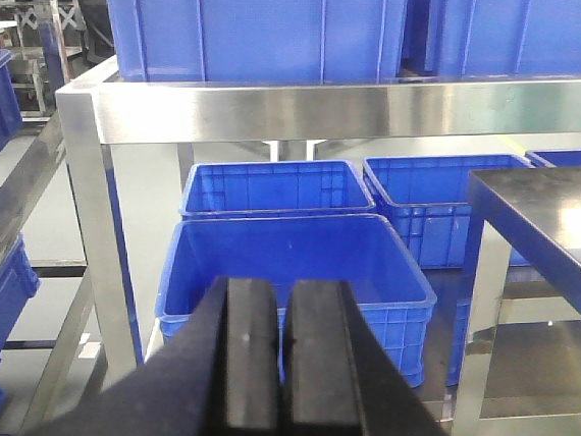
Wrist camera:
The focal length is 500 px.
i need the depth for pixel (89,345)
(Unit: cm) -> 135.4
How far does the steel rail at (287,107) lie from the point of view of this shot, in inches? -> 21.1
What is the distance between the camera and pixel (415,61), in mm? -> 655
